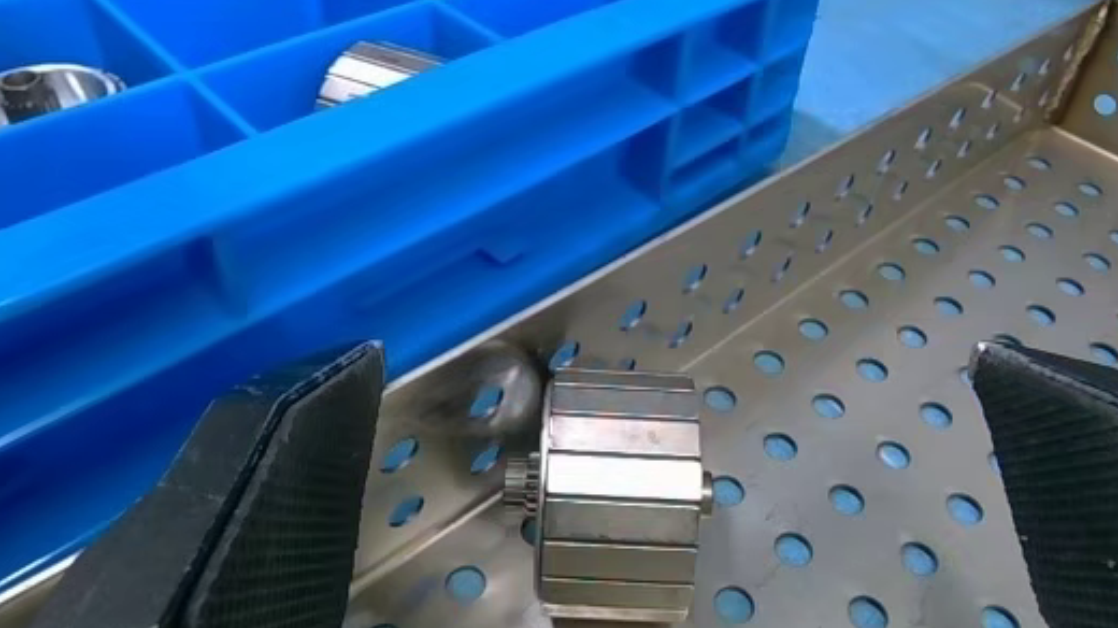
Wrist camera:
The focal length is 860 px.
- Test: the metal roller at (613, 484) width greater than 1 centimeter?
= Yes.
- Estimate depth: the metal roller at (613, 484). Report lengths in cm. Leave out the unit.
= 11.4
